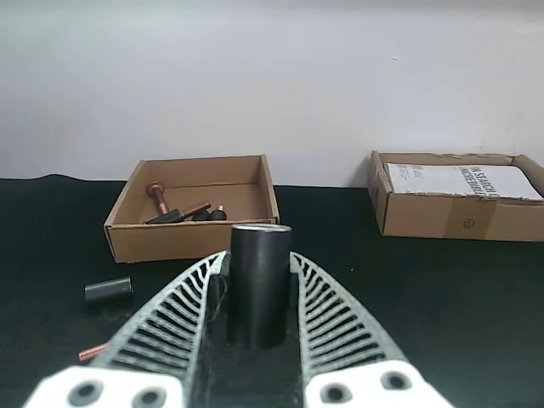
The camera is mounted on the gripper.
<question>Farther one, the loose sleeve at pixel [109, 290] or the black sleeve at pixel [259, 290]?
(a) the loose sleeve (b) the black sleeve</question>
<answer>a</answer>
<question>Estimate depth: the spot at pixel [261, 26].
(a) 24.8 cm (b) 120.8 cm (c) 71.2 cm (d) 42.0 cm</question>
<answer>d</answer>
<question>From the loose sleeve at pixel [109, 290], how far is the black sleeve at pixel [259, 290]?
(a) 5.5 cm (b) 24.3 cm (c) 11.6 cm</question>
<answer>b</answer>
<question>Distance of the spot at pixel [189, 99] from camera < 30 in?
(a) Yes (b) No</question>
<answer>a</answer>
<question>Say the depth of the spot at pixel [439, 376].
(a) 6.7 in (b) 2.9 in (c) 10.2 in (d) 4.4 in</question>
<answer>c</answer>
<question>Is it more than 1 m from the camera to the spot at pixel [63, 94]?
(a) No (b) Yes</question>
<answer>a</answer>
